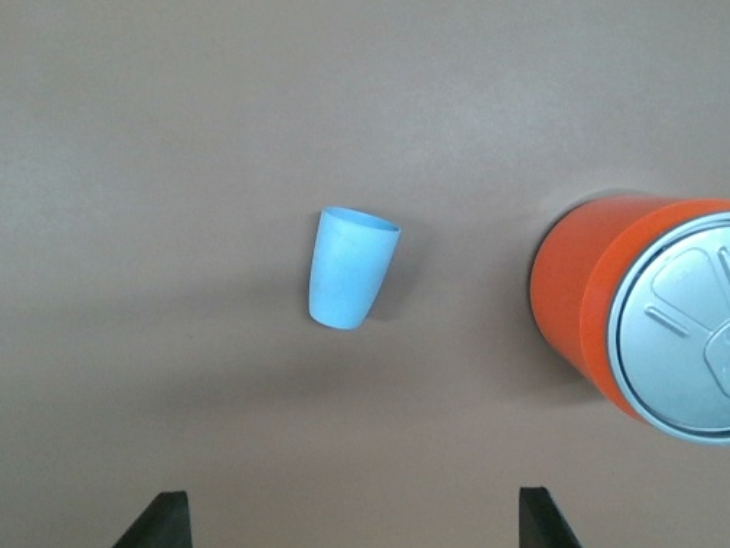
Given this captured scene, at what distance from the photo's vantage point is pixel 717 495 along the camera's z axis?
1.948 feet

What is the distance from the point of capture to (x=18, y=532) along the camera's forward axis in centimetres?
66.2

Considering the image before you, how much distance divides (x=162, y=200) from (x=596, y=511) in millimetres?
580

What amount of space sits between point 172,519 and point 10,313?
1.910ft

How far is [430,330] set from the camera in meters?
0.587

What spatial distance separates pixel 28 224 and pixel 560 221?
549 mm

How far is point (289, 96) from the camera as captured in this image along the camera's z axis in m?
0.558

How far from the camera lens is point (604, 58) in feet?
1.739

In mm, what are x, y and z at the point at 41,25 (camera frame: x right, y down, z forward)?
(-314, -242, 564)

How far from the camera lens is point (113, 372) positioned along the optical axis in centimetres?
62.0

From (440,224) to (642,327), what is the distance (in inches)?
9.56

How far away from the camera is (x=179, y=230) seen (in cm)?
58.8

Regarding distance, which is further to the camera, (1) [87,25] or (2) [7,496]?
(2) [7,496]

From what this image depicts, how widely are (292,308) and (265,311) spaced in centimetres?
3.0

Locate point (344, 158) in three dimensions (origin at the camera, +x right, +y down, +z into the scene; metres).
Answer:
(-0.019, -0.115, 0.564)

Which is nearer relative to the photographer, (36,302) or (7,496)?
(36,302)

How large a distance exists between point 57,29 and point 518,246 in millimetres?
502

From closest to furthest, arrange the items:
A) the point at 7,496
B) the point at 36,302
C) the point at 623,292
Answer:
the point at 623,292, the point at 36,302, the point at 7,496

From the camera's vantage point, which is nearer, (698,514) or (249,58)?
(249,58)

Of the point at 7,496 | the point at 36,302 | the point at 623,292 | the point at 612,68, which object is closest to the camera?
the point at 623,292

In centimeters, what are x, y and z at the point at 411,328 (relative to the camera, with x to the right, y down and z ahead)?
(4.9, 5.8, 58.8)

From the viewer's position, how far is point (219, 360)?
1.999 ft

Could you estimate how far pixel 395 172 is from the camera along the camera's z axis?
0.563m
